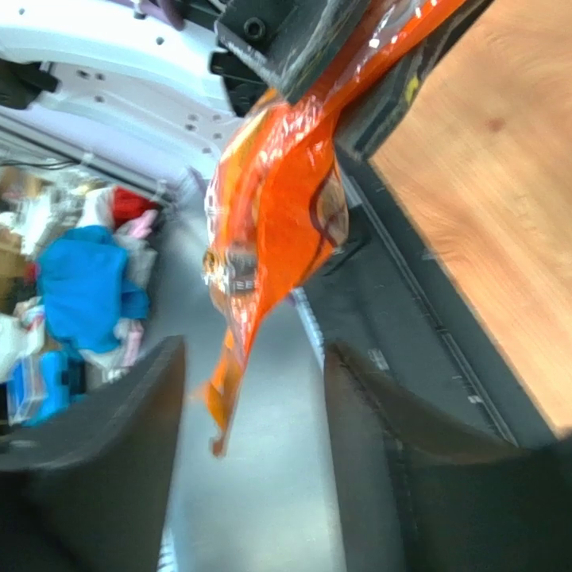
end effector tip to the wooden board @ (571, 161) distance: 15.7 inches
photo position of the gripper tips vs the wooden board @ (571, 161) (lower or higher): lower
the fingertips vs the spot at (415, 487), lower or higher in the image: higher
